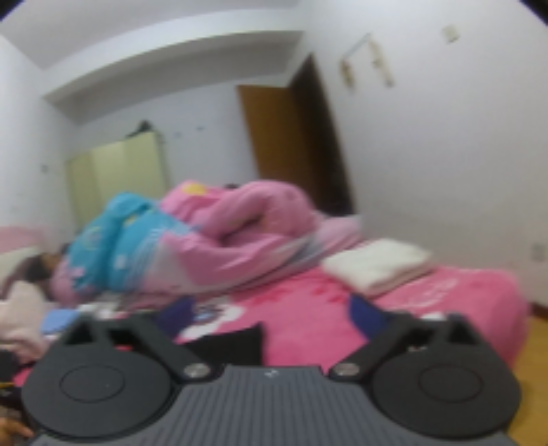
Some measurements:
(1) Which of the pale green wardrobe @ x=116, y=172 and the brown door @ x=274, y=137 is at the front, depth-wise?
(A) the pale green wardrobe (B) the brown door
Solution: A
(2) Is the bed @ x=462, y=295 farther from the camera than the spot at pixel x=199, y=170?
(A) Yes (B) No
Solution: B
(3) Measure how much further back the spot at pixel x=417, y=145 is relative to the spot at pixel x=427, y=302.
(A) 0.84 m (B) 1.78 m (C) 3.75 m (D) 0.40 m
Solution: A
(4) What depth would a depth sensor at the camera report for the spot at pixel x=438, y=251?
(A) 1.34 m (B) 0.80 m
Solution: A
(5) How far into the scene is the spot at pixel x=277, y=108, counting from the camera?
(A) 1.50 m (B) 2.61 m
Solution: B
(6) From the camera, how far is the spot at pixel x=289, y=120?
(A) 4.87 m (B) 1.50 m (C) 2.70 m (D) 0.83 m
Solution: C
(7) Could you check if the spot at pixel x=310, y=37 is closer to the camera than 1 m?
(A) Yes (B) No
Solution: B
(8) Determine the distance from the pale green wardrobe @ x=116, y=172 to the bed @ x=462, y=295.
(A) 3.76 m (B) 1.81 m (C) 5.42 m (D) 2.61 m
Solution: D
